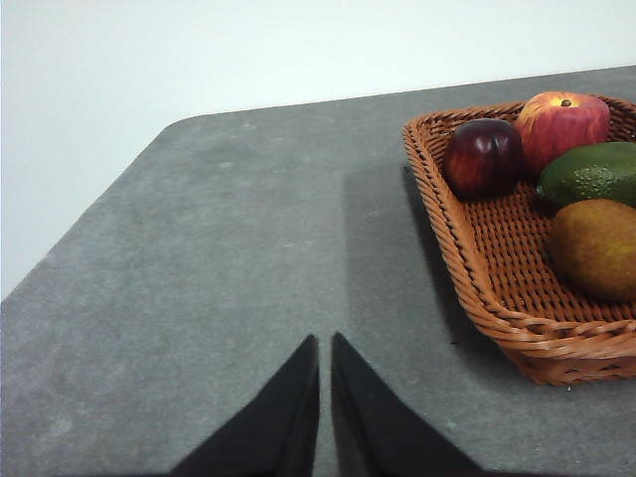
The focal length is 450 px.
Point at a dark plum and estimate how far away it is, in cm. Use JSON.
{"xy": [484, 156], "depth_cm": 34.7}
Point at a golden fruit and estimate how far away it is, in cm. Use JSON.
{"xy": [596, 248], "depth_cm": 25.3}
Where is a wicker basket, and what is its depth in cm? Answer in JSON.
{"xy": [437, 219], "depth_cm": 27.9}
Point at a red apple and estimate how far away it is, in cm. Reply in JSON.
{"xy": [564, 124], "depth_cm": 34.3}
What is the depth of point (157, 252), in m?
0.393
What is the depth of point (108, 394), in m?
0.268
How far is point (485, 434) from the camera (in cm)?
21.9
